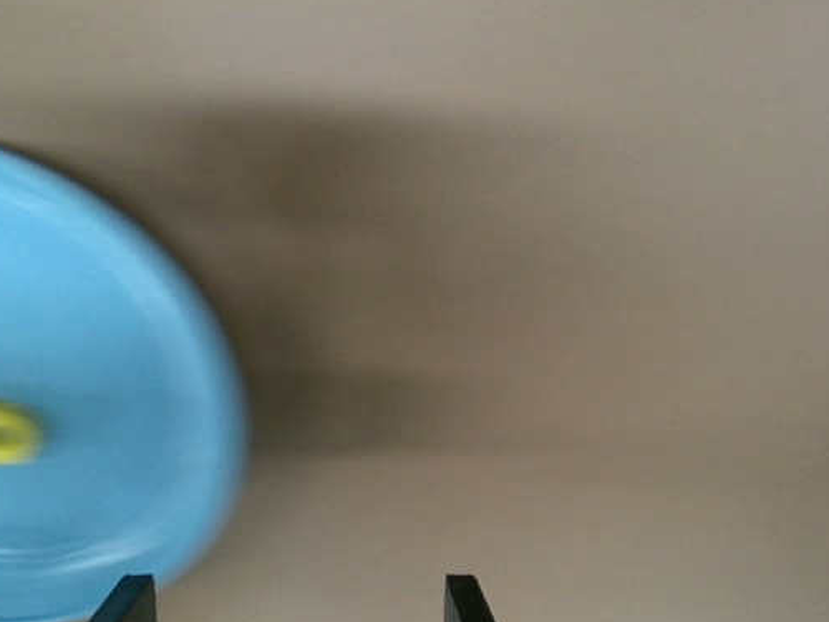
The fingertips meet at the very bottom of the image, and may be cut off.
Determine the left-right offset of the blue plate seen at (x=4, y=269) from the fingertips. [cm]
Answer:
10.5cm left.
What is the remaining forward travel for the fingers to reach the blue plate seen at (x=4, y=269)? [cm]
Answer:
6.2cm.
